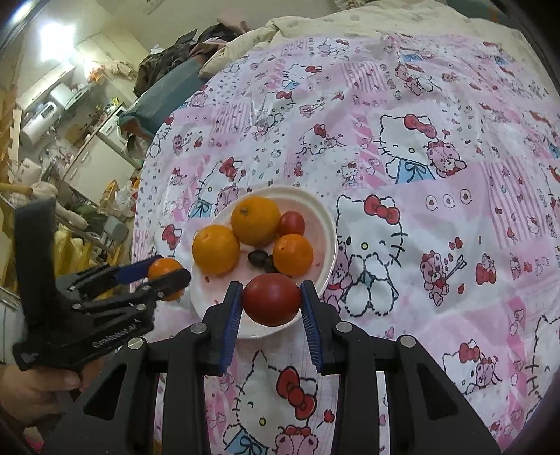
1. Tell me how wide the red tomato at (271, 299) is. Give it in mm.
30 mm
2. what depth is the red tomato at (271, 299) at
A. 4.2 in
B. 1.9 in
A
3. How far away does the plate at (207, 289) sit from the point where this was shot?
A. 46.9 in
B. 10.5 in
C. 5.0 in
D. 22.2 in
B
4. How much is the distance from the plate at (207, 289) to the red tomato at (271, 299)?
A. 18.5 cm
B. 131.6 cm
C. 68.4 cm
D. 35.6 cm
A
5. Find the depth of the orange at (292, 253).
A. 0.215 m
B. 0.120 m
A
